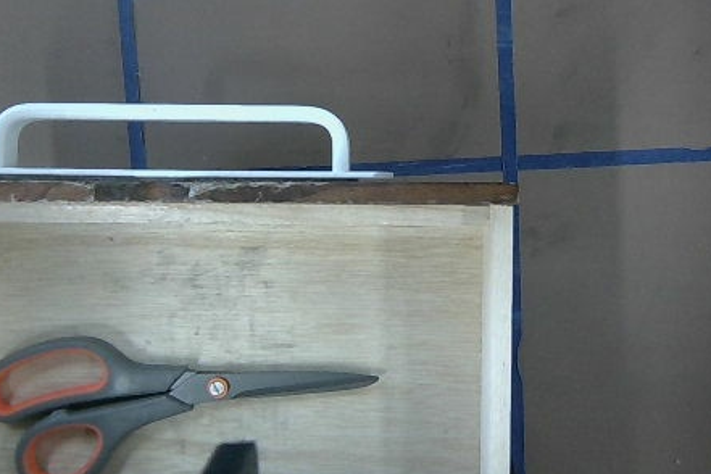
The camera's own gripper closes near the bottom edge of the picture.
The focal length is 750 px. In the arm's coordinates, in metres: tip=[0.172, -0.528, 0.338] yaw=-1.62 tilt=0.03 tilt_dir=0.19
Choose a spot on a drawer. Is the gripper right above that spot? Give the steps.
Drawer: pixel (228, 192)
Spot straight below the gripper: (454, 265)
Error right in the picture ≈ -0.097 m
Error up in the picture ≈ 0.045 m
Picture right, in the arm's axes = (cos(yaw), sin(yaw)) = (cos(-1.62), sin(-1.62)) = (-0.049, -0.999)
Picture up, in the arm's axes = (-sin(yaw), cos(yaw)) = (0.999, -0.049)
Move = error right × picture right + error up × picture up = -0.097 × (-0.049, -0.999) + 0.045 × (0.999, -0.049) = (0.050, 0.095) m
New position = tip + move = (0.172, -0.528) + (0.050, 0.095) = (0.222, -0.433) m
Distance to move = √(0.050² + 0.095²) = 0.107 m
Lined up (within 0.02 m)? 0.107 ≥ 0.02, so no
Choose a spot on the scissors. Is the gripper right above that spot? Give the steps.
Scissors: pixel (147, 403)
Spot straight below the gripper: (454, 265)
Error right in the picture ≈ -0.157 m
Error up in the picture ≈ -0.065 m
Picture right, in the arm's axes = (cos(yaw), sin(yaw)) = (cos(-1.62), sin(-1.62)) = (-0.049, -0.999)
Picture up, in the arm's axes = (-sin(yaw), cos(yaw)) = (0.999, -0.049)
Move = error right × picture right + error up × picture up = -0.157 × (-0.049, -0.999) + (-0.065) × (0.999, -0.049) = (-0.057, 0.160) m
New position = tip + move = (0.172, -0.528) + (-0.057, 0.160) = (0.115, -0.368) m
Distance to move = √((-0.057)² + 0.160²) = 0.170 m
Lined up (within 0.02 m)? 0.170 ≥ 0.02, so no
